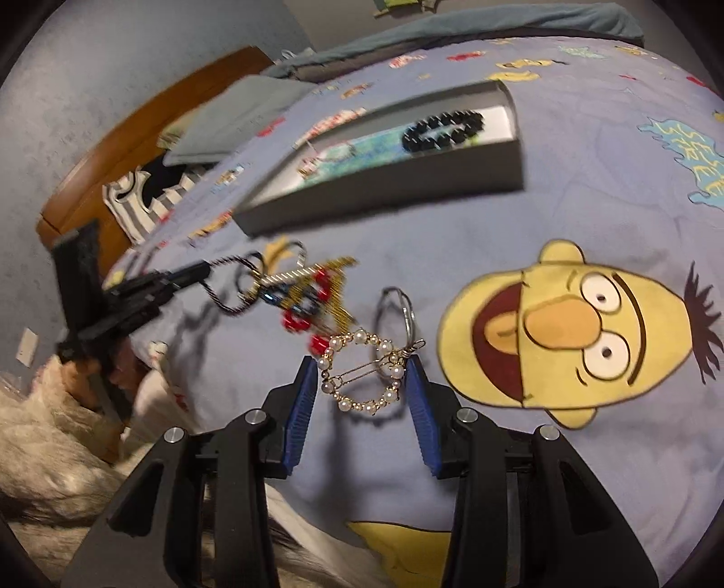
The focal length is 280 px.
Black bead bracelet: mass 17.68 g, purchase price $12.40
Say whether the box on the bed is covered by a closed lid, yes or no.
No, it's open
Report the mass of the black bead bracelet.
17.68 g
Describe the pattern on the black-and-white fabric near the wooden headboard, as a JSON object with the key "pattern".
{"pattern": "striped"}
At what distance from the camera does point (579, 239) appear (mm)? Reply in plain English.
The distance from the camera to point (579, 239) comes out to 104 millimeters.
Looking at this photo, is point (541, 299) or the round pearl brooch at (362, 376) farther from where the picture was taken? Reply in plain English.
Of point (541, 299) and the round pearl brooch at (362, 376), the more distant from the viewpoint is the round pearl brooch at (362, 376).
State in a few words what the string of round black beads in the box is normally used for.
Wearing as jewelry
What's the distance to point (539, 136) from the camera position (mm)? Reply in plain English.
Seen from the camera, point (539, 136) lies at a depth of 168 millimeters.
